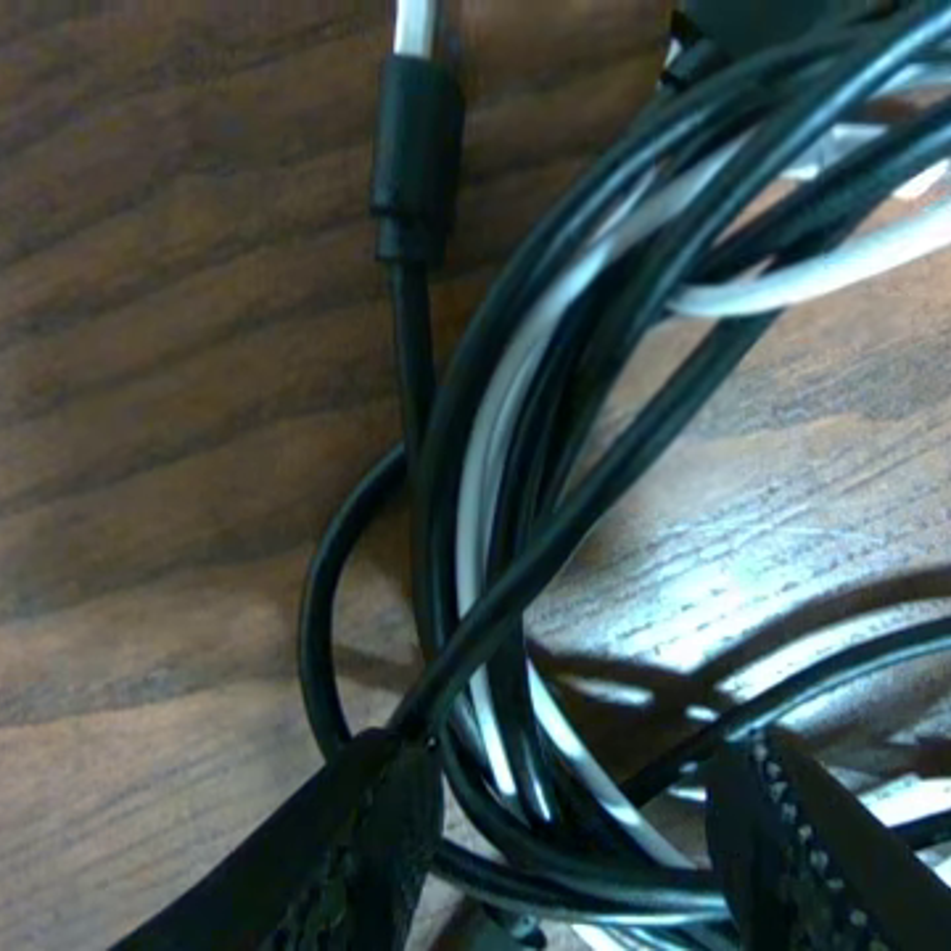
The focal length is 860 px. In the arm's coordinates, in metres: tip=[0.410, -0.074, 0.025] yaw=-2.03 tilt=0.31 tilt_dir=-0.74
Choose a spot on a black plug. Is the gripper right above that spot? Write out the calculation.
Black plug: pixel (408, 159)
Where the gripper would land: (557, 713)
Gap right in the picture ≈ -0.018 m
Gap up in the picture ≈ 0.069 m
Picture right, in the arm's axes = (cos(yaw), sin(yaw)) = (cos(-2.03), sin(-2.03)) = (-0.443, -0.896)
Picture up, in the arm's axes = (-sin(yaw), cos(yaw)) = (0.896, -0.443)
Move = gap right × picture right + gap up × picture up = -0.018 × (-0.443, -0.896) + 0.069 × (0.896, -0.443) = (0.070, -0.014) m
Target = tip + move = (0.410, -0.074) + (0.070, -0.014) = (0.480, -0.088) m
Length of the move = √(0.070² + (-0.014)²) = 0.071 m
Lined up (within 0.02 m)? 0.071 ≥ 0.02, so no
